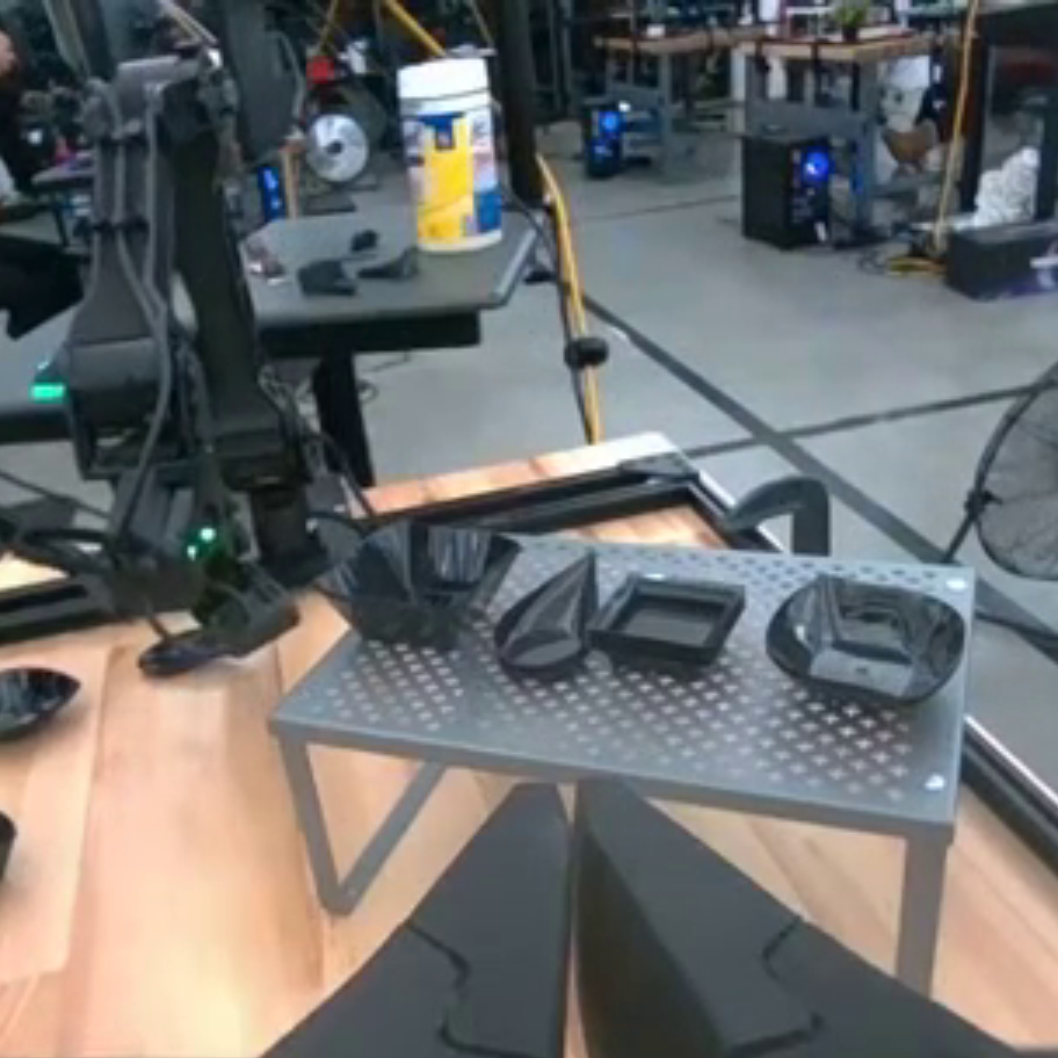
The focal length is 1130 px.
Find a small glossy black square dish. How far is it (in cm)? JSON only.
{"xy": [662, 628], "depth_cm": 55.2}
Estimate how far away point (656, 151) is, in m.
6.30
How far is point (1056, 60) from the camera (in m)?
4.07
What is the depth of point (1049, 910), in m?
0.57
